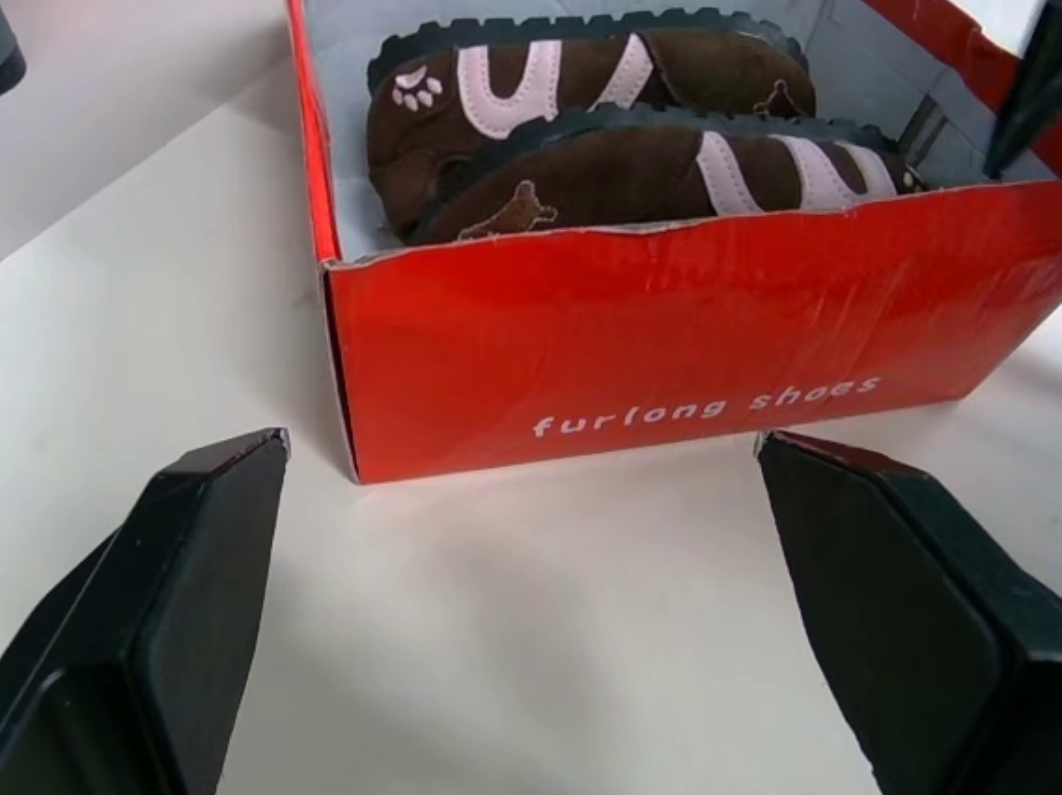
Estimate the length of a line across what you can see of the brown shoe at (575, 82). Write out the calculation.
Physical size ≈ 13.2 cm
Edges: (368, 144), (773, 24)
Size in the image = sqrt((773 - 368)^2 + (144 - 24)^2) = 422 px
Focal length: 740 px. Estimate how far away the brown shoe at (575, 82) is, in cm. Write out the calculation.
Depth = focal length * physical size / size in the image = 740 * 13.2 / 422 = 23.1 cm
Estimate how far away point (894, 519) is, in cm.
7.2
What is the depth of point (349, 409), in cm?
16.9
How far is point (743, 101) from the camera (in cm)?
22.6
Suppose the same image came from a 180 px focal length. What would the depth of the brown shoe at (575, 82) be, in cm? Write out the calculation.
Depth = focal length * physical size / size in the image = 180 * 13.2 / 422 = 5.6 cm
